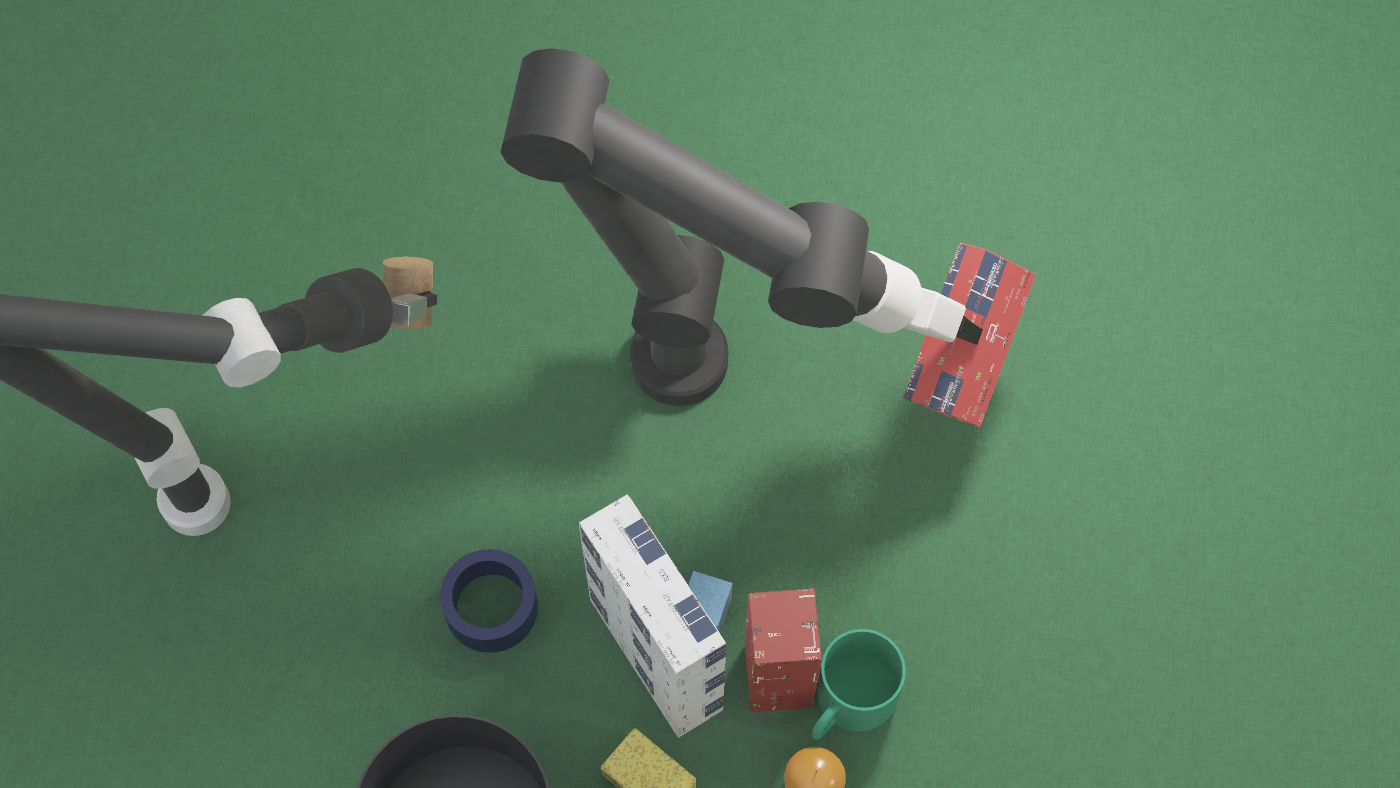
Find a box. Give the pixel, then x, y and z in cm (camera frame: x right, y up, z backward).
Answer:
(782, 650), at (8.2, -25.5, -208.9)

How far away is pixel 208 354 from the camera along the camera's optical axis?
1941 millimetres

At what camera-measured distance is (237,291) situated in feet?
8.048

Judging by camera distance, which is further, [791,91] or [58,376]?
[791,91]

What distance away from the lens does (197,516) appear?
2.305m

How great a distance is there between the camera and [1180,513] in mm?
2345

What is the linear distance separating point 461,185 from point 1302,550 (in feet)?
3.474

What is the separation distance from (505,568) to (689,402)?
0.945 ft

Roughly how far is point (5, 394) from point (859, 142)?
3.417ft

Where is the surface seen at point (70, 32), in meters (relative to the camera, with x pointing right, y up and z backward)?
(-0.778, 0.447, -2.594)

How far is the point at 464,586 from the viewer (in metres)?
2.305

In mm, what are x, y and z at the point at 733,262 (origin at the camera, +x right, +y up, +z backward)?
(39, 155, -2469)

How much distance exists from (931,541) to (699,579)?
27.2 centimetres

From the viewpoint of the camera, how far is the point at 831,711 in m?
2.177

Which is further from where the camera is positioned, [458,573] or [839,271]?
[458,573]

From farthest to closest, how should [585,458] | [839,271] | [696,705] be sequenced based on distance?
[585,458]
[696,705]
[839,271]

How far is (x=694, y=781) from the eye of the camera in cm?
218.5

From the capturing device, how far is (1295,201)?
2.503m
